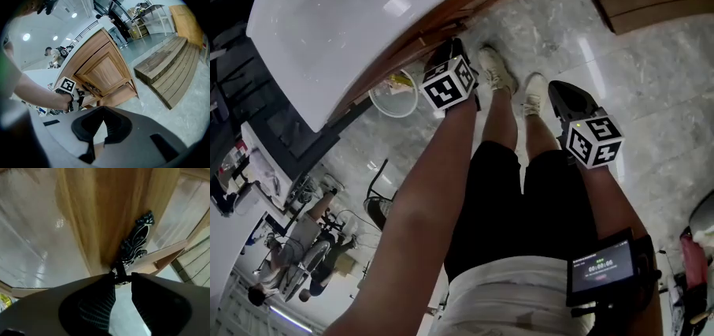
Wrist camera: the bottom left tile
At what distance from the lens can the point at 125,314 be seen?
0.533m

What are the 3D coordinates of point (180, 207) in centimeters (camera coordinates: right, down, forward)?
(11.0, -6.1, 10.7)

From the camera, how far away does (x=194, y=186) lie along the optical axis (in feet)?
0.244

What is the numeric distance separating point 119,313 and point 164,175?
637 mm

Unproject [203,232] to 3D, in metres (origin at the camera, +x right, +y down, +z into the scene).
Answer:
(0.819, -0.111, 0.568)

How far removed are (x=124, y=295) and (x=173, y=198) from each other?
23.30 inches

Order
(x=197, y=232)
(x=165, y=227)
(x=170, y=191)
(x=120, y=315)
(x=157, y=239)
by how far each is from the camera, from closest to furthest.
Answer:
1. (x=170, y=191)
2. (x=165, y=227)
3. (x=157, y=239)
4. (x=197, y=232)
5. (x=120, y=315)

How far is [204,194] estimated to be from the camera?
91 mm

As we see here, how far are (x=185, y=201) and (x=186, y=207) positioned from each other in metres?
0.019

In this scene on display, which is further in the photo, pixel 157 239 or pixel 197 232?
pixel 197 232

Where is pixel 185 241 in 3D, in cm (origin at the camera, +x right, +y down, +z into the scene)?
(25.4, -2.0, 25.0)

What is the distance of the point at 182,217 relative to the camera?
0.432ft

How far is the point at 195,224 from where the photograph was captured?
0.599 ft

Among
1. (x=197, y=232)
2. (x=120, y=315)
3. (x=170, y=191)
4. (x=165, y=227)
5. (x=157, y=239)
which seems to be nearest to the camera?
(x=170, y=191)

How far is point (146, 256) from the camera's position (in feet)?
0.746

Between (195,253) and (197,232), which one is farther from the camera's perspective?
(195,253)

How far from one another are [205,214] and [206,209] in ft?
0.086

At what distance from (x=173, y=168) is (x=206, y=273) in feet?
2.720

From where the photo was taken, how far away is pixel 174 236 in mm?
192

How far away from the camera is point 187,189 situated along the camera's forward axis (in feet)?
0.257

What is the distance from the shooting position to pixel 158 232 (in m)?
0.149

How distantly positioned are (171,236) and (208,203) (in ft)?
0.375

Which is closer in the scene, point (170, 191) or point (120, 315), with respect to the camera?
point (170, 191)
